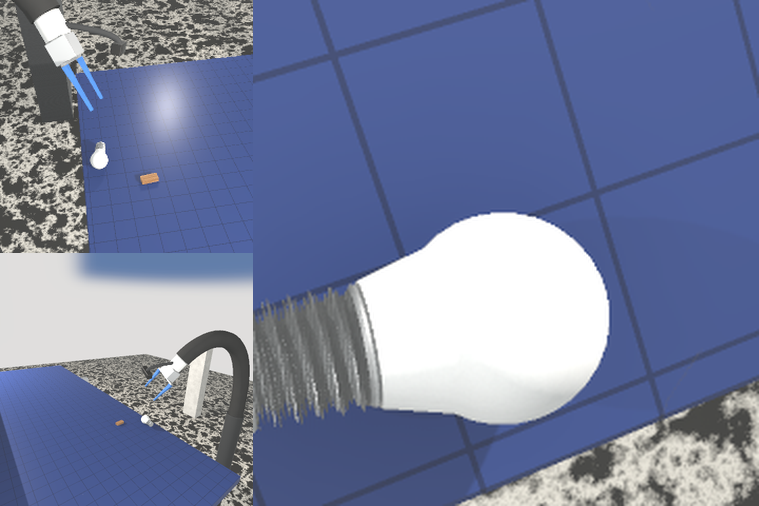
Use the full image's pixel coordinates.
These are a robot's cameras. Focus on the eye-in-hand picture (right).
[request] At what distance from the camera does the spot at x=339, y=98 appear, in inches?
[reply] 11.1 in.
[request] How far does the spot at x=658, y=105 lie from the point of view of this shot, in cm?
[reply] 29.9 cm.
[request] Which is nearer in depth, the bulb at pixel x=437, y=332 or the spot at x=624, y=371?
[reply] The bulb at pixel x=437, y=332.
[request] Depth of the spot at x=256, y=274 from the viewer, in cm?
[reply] 28.2 cm.
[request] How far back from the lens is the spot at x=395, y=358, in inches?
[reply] 10.0 in.
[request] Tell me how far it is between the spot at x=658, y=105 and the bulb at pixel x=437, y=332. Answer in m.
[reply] 0.082 m.
